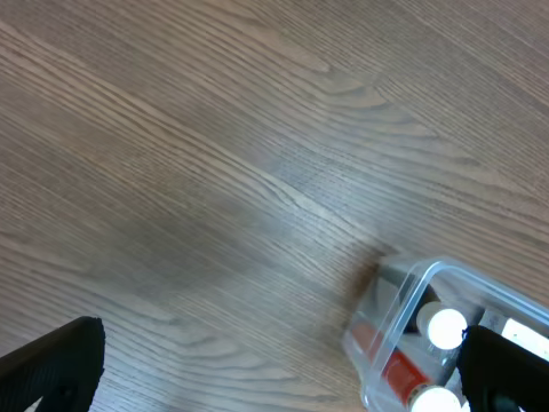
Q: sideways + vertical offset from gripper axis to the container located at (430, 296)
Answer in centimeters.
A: Right by 11.7 centimetres and down by 11.7 centimetres
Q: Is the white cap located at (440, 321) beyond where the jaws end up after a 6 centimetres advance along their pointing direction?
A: Yes
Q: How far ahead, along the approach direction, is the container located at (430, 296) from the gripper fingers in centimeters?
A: 15.8 centimetres
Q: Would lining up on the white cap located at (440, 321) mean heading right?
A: Yes
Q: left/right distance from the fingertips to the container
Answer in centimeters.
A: Right by 11.7 centimetres
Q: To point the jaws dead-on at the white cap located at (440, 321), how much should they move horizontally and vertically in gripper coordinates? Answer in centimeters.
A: Right by 11.3 centimetres and down by 11.5 centimetres
